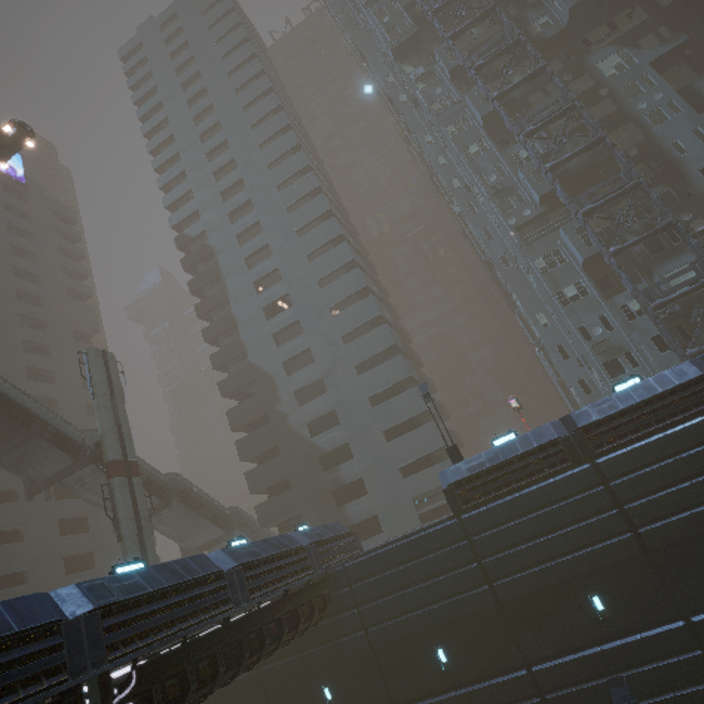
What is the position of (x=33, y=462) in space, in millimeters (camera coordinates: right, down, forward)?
(-19837, 6869, 28828)

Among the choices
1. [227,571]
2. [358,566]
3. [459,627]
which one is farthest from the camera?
[358,566]

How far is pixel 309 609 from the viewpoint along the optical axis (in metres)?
20.2

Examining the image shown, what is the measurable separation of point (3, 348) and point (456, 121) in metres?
45.6

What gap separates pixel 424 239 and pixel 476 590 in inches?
2404

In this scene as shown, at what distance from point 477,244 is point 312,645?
38476mm

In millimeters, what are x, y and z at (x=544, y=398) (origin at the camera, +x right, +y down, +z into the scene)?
(24562, 5958, 62082)

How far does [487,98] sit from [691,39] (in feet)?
59.8

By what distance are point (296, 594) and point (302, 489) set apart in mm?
20001

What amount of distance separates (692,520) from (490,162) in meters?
30.8

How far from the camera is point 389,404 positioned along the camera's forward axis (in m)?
38.2

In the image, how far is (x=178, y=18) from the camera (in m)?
59.7

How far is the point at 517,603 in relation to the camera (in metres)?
19.8

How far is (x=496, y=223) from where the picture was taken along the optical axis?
39.8m

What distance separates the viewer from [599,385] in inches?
1319

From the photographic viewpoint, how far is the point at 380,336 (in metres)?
39.8

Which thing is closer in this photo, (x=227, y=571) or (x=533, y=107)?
(x=227, y=571)

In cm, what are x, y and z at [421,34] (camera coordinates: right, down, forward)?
(687, -3184, 4770)

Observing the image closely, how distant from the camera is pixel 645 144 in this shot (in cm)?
3575

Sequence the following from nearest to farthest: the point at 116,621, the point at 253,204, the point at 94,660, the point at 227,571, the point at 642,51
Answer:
the point at 94,660
the point at 116,621
the point at 227,571
the point at 642,51
the point at 253,204

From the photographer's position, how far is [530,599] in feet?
64.6

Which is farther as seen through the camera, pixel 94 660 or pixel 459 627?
pixel 459 627

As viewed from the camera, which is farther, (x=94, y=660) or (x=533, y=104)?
(x=533, y=104)
